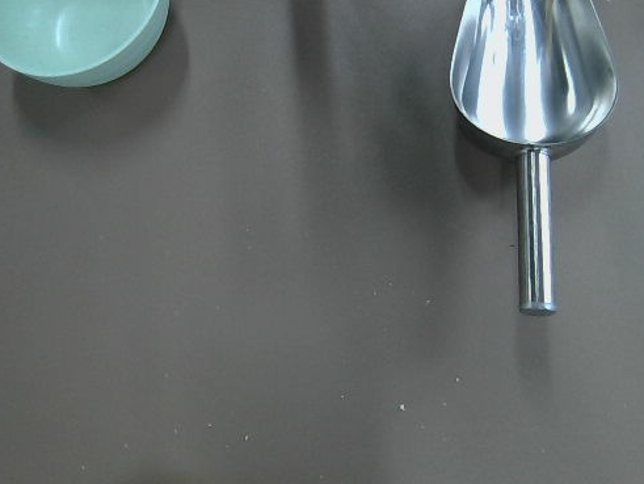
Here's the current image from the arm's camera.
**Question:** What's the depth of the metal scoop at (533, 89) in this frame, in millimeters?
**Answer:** 374

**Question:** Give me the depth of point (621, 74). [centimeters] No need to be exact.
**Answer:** 39

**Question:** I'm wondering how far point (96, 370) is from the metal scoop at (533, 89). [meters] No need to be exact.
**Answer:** 0.33

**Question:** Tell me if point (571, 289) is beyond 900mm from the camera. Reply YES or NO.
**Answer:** NO

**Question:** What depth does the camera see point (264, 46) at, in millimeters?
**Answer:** 431

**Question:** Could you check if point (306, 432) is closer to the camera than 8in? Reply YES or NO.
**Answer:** NO

